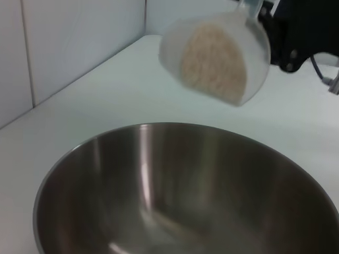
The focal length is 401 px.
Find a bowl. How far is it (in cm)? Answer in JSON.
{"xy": [192, 200], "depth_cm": 41.1}
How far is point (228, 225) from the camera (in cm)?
39.0
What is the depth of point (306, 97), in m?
0.656
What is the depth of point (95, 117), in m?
0.585
